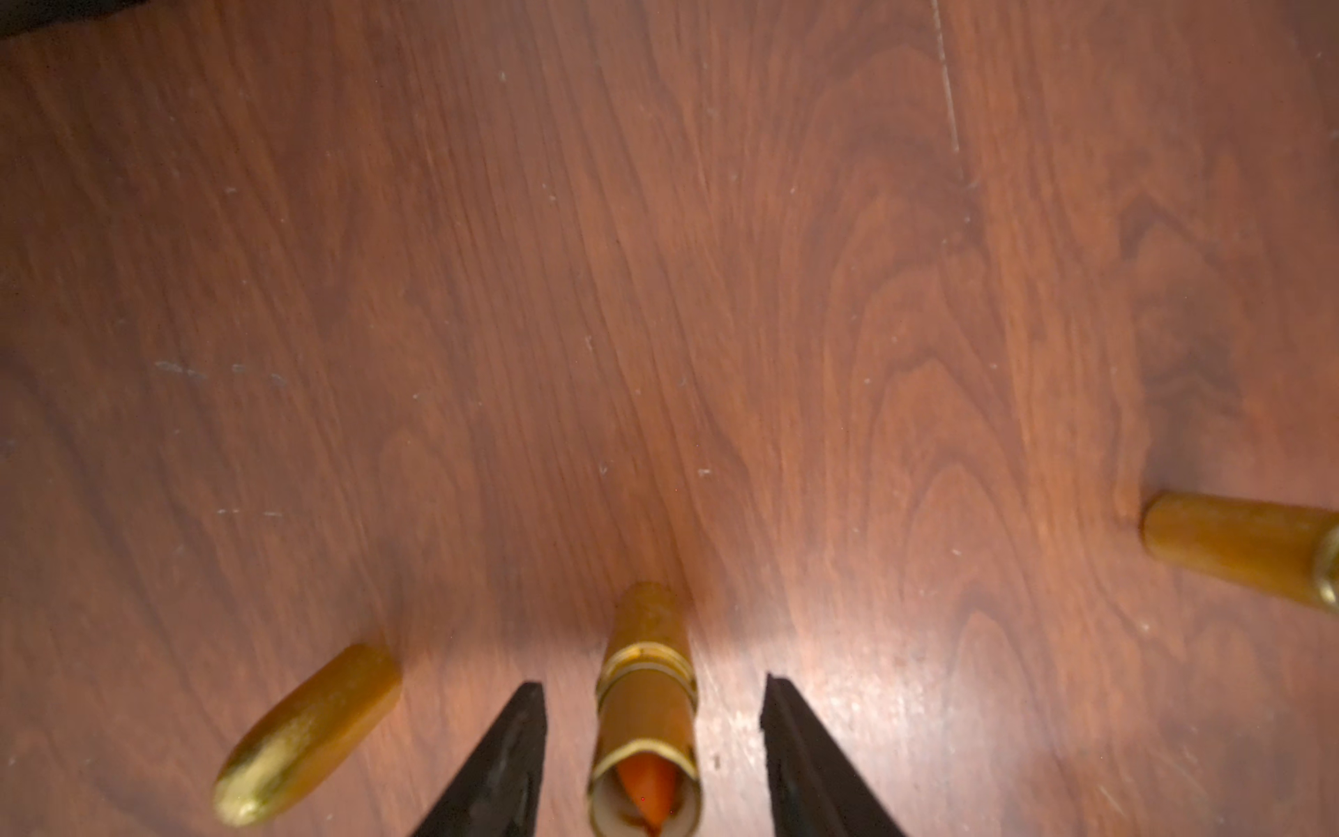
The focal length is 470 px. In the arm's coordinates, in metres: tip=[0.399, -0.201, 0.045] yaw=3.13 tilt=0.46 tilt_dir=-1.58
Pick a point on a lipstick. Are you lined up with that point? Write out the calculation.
Lipstick: pixel (644, 724)
Going straight down, the gripper lands at: (660, 696)
Offset right in the picture ≈ -0.002 m
Offset up in the picture ≈ 0.009 m (as if seen from straight overhead; perspective puts the point's pixel below the landing spot)
Picture right, in the arm's axes = (cos(yaw), sin(yaw)) = (cos(3.13), sin(3.13)) = (-1.000, 0.012)
Picture up, in the arm's axes = (-sin(yaw), cos(yaw)) = (-0.012, -1.000)
Move = offset right × picture right + offset up × picture up = -0.002 × (-1.000, 0.012) + 0.009 × (-0.012, -1.000) = (0.002, -0.009) m
Goal = tip + move = (0.399, -0.201) + (0.002, -0.009) = (0.401, -0.210) m
Length of the move = √(0.002² + (-0.009)²) = 0.009 m
Lined up (within 0.02 m)? 0.009 < 0.02, so yes
